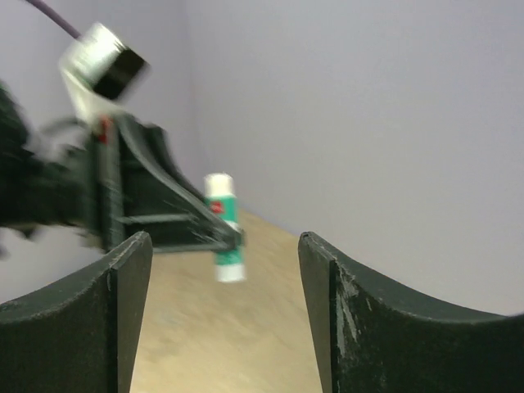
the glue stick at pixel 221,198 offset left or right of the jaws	Left by 0.003 metres
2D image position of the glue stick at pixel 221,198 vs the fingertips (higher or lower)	Higher
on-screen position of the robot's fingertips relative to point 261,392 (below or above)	Above
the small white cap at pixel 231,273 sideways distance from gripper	Right by 0.003 metres
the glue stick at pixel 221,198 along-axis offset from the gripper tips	0.088 metres
